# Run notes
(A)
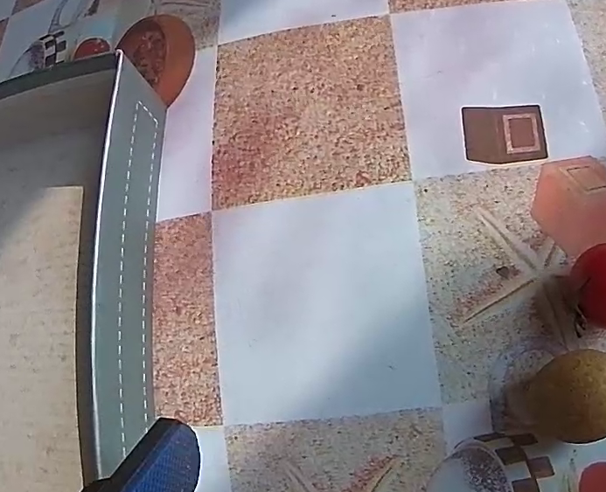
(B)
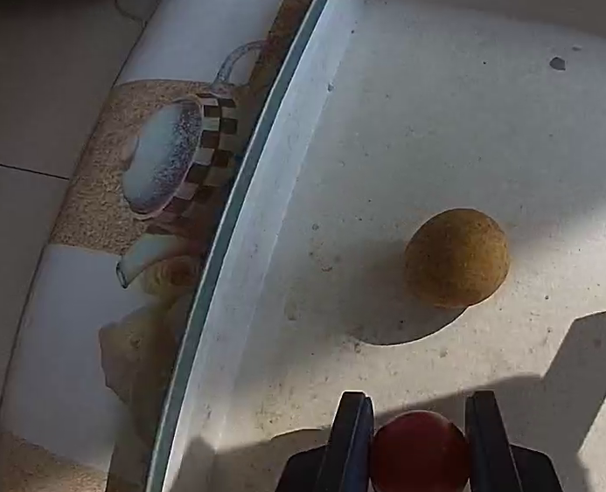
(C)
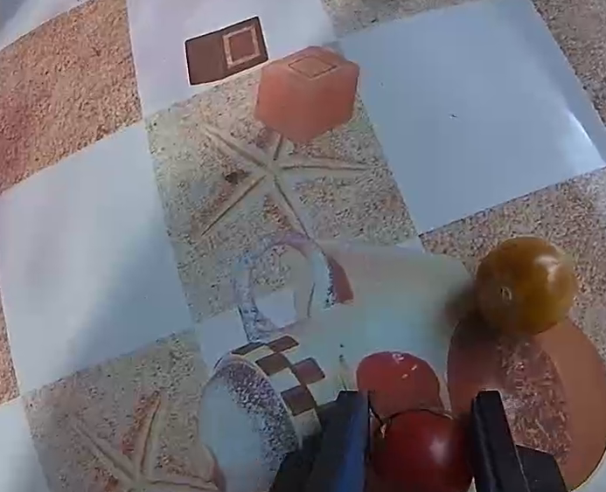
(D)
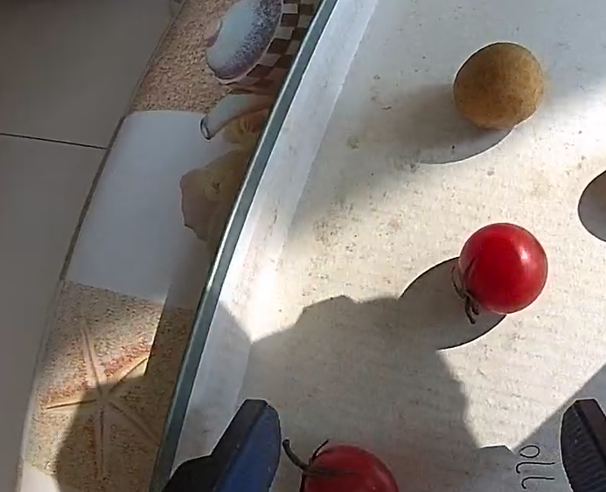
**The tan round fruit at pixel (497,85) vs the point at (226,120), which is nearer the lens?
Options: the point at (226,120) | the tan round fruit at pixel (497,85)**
the tan round fruit at pixel (497,85)

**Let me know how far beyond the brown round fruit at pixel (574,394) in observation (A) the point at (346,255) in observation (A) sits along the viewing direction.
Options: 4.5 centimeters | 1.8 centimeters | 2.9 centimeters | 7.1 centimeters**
4.5 centimeters

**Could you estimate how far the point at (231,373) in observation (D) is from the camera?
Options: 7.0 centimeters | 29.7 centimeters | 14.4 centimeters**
14.4 centimeters

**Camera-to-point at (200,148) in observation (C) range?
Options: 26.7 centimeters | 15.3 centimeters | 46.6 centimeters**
15.3 centimeters

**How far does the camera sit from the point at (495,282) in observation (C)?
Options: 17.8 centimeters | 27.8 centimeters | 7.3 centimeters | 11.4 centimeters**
11.4 centimeters

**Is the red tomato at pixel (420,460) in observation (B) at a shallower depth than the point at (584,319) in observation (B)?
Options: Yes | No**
Yes

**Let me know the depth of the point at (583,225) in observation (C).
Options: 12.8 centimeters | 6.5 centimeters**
12.8 centimeters

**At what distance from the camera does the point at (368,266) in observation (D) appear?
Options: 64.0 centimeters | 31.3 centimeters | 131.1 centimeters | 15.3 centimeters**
15.3 centimeters

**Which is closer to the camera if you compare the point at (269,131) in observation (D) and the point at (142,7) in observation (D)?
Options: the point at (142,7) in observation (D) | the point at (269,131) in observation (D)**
the point at (269,131) in observation (D)

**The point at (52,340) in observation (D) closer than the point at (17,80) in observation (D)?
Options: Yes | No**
Yes

